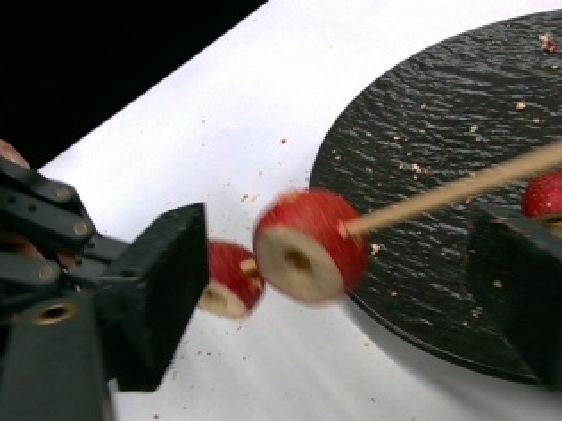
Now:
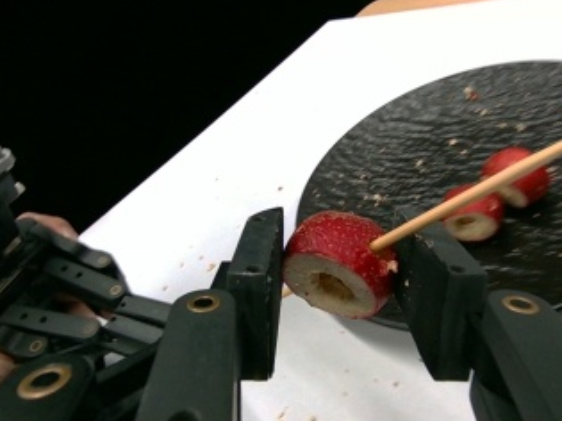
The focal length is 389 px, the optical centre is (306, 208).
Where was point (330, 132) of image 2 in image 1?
[350, 77]
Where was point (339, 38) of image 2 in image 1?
out of view
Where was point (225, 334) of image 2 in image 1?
on the gripper
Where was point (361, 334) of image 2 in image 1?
[390, 349]
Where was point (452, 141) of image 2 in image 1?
[519, 105]
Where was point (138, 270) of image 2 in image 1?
[105, 223]
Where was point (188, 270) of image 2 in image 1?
hidden
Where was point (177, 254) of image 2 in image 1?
[153, 208]
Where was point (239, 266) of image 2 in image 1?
on the gripper
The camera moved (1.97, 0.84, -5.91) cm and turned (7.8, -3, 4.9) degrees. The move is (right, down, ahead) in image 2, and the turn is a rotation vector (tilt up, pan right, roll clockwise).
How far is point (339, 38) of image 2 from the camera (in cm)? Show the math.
In image 1: out of view, so can't triangulate
Depth by eye ≈ 53.4 cm
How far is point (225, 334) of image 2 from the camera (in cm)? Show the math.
In image 1: it moves with the camera, so can't triangulate
Depth by eye ≈ 5.5 cm
